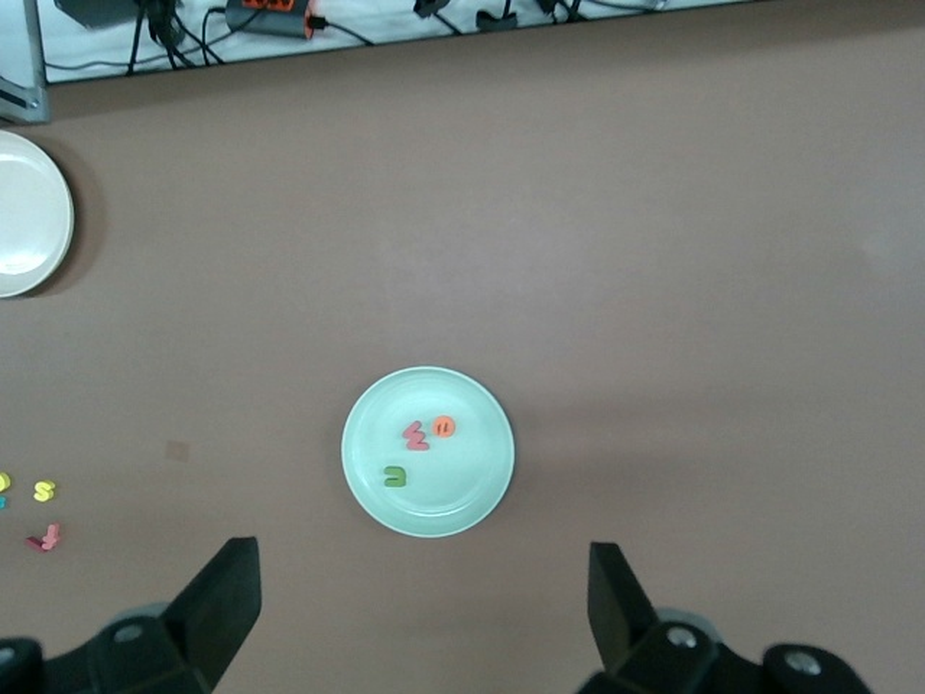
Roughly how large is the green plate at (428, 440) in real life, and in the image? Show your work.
True size ≈ 19.6 cm
Opposite edges: (428, 367), (428, 537)
Apparent size = 537 − 367 = 170 px
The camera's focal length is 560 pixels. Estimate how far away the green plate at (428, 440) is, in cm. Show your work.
Distance = focal length × true size ÷ apparent size = 560 × 19.6 ÷ 170 = 64.6 cm
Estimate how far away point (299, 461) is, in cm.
67.8
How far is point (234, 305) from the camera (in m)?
0.674
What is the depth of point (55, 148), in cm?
68.2
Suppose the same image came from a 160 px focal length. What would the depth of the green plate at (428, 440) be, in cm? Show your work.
Distance = focal length × true size ÷ apparent size = 160 × 19.6 ÷ 170 = 18.4 cm
